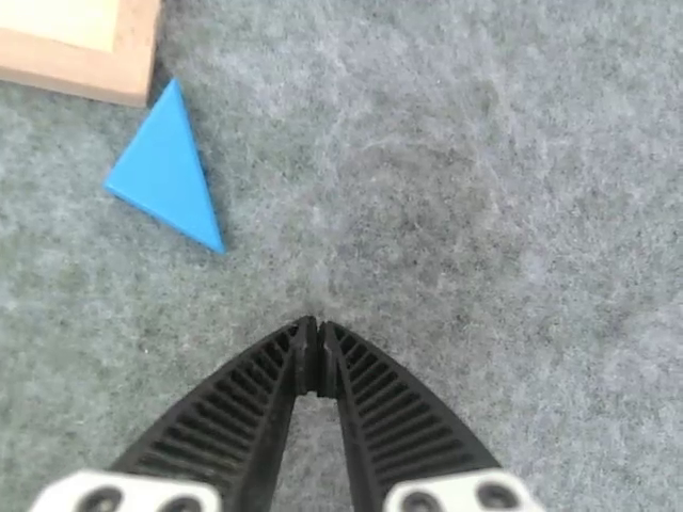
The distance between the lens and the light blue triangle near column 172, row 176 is 0.13 meters.
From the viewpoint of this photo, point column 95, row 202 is 0.13 meters away.
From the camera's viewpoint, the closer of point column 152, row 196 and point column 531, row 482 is point column 152, row 196.
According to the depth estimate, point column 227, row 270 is 0.14 meters from the camera.
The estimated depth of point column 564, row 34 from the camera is 0.19 meters.
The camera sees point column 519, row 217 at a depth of 0.18 meters.
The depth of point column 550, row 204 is 0.18 meters.
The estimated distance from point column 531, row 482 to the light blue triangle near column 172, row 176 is 0.16 meters.
